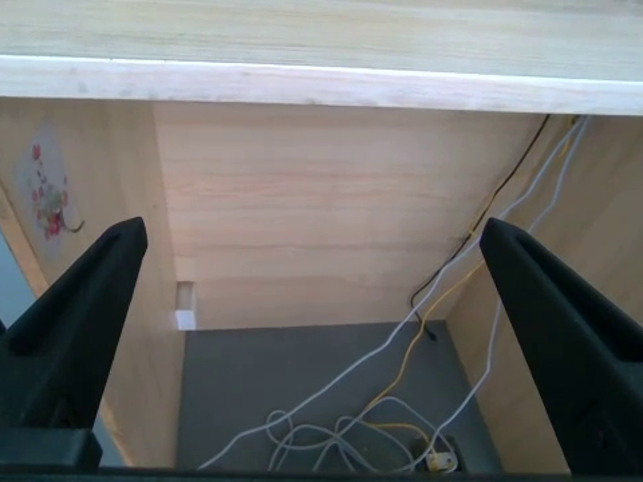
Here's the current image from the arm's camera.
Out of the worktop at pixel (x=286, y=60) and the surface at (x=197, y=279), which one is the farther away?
The surface at (x=197, y=279) is deeper.
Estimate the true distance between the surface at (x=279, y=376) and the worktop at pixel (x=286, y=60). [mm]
I get 954 mm.
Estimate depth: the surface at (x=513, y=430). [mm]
Depth: 1011 mm.
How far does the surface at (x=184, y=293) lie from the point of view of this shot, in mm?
Approximately 973 mm.
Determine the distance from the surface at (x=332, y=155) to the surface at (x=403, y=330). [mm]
~595 mm
